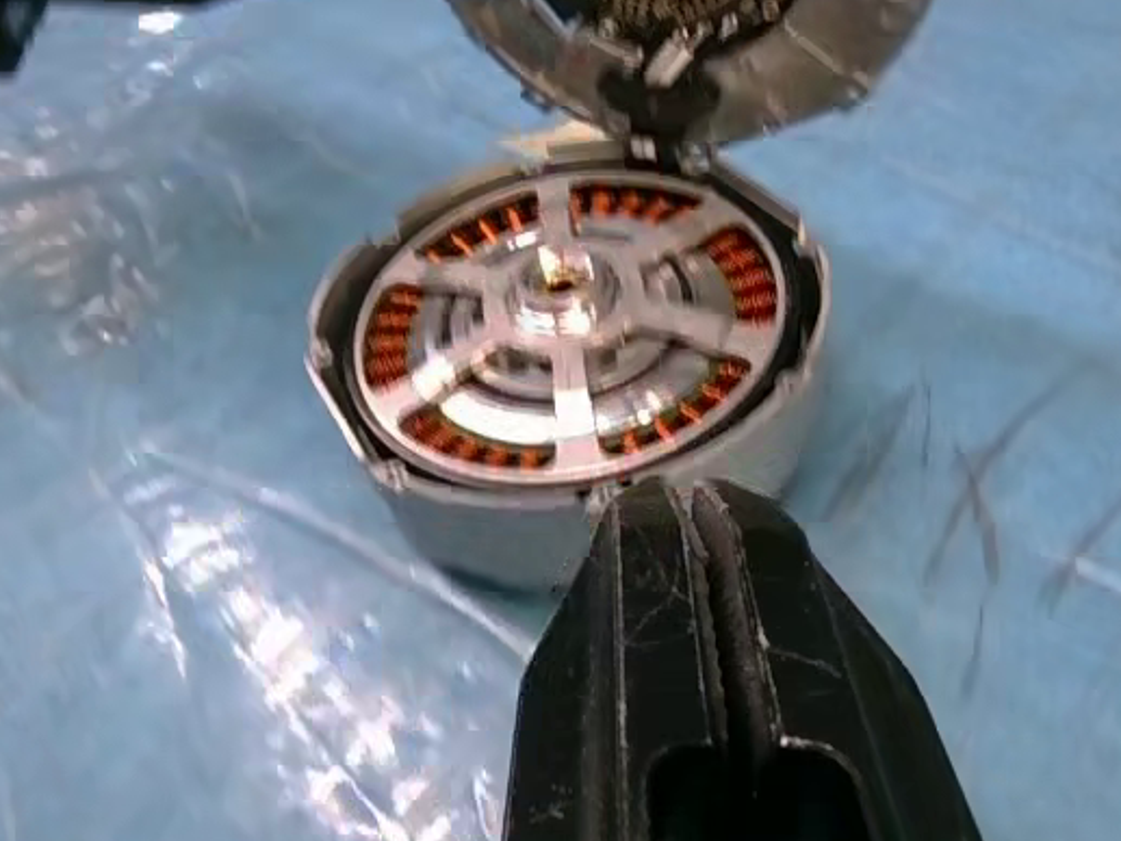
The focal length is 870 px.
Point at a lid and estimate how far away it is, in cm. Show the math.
Pixel: (684, 22)
Edge pixels: (462, 21), (918, 21)
Size in the image = 918 − 462 = 456 px
True size ≈ 8.4 cm
Distance = focal length × true size ÷ size in the image = 870 × 8.4 ÷ 456 = 16.0 cm
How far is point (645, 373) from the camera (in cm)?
14.6
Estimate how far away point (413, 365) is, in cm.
15.4
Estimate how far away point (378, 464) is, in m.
0.14
